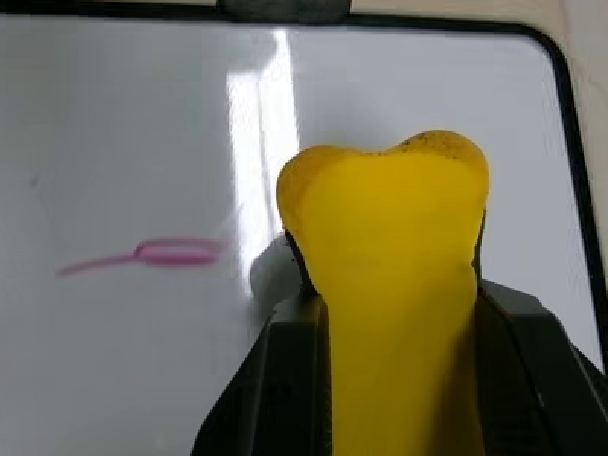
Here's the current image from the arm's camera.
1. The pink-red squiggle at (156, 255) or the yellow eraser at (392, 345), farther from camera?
The pink-red squiggle
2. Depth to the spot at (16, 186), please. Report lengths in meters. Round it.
About 0.12 metres
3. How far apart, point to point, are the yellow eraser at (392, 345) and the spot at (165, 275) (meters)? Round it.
About 0.05 metres
